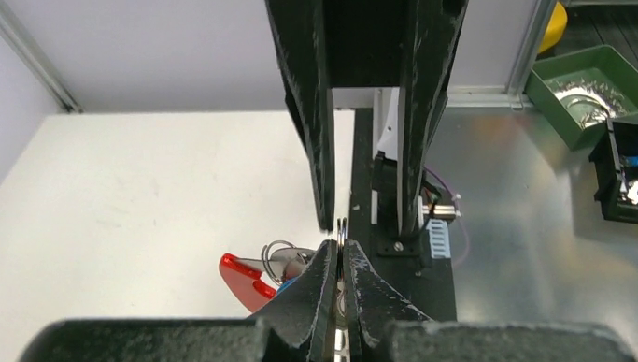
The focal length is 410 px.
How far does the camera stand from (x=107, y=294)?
2.165ft

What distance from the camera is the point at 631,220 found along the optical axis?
59.5 cm

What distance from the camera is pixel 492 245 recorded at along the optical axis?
24.95 inches

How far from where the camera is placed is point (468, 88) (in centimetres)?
84.4

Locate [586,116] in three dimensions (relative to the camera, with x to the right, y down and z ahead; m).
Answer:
(0.523, -0.127, 0.758)

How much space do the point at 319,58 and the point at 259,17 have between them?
26.90 inches

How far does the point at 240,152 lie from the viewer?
821mm

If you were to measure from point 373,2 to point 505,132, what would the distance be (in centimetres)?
70.3

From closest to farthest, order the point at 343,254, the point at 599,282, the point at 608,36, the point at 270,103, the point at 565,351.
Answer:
1. the point at 565,351
2. the point at 343,254
3. the point at 599,282
4. the point at 270,103
5. the point at 608,36

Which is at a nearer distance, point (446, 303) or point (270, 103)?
point (446, 303)

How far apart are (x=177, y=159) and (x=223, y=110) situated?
192 mm

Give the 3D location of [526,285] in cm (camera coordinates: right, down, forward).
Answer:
(31.5, 15.9, 58.6)

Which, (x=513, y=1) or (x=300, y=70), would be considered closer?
(x=300, y=70)

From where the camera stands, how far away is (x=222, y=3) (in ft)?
2.48

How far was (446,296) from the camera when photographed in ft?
1.93

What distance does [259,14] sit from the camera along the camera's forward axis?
30.02 inches

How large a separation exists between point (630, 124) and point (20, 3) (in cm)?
112.5
